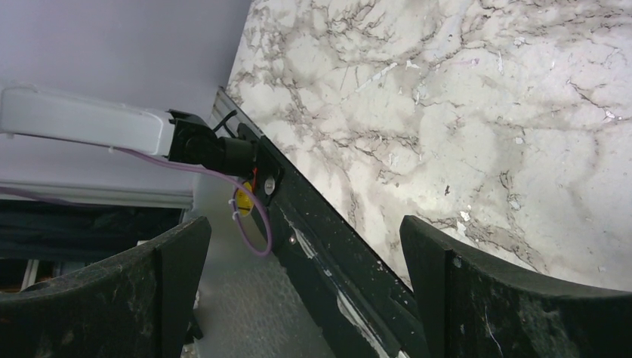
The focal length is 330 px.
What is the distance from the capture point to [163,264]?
10.4cm

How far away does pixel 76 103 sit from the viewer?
0.370 metres

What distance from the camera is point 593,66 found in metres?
0.200

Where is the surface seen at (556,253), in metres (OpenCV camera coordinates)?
(0.153, 0.047, 0.205)

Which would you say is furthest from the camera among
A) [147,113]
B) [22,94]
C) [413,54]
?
[147,113]

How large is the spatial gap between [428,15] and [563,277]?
244 millimetres

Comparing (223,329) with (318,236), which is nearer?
(318,236)

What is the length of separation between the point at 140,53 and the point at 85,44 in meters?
0.091

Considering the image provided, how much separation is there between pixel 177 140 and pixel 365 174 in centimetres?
27.0

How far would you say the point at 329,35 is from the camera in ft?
1.420

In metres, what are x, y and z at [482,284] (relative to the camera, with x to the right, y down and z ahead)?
(0.039, 0.025, 0.076)

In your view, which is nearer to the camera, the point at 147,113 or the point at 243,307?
the point at 147,113

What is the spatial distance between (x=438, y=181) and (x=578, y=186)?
99 mm

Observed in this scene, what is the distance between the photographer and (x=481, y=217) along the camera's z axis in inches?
9.71

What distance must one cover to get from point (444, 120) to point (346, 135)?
127 mm

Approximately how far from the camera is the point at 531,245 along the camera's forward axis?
21.7 centimetres

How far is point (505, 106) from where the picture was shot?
0.240 metres

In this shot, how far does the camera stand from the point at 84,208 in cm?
76.4

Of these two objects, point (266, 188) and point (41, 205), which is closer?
point (266, 188)

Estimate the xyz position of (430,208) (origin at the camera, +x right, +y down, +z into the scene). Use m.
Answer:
(0.099, 0.026, 0.283)

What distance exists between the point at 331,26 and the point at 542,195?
0.330 meters

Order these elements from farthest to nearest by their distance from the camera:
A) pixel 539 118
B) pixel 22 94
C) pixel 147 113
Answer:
pixel 147 113 → pixel 22 94 → pixel 539 118

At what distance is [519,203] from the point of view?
0.741 feet
